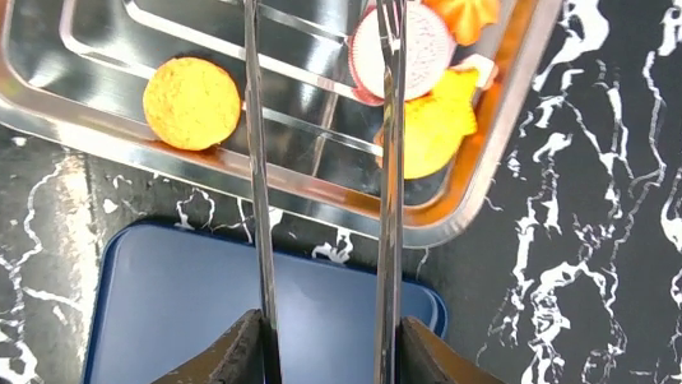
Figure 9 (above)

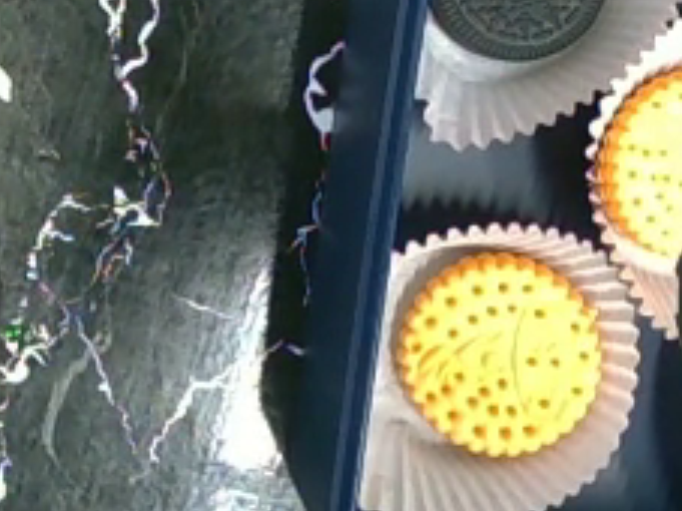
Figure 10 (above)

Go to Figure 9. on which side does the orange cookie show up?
left

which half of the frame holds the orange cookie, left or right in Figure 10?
right

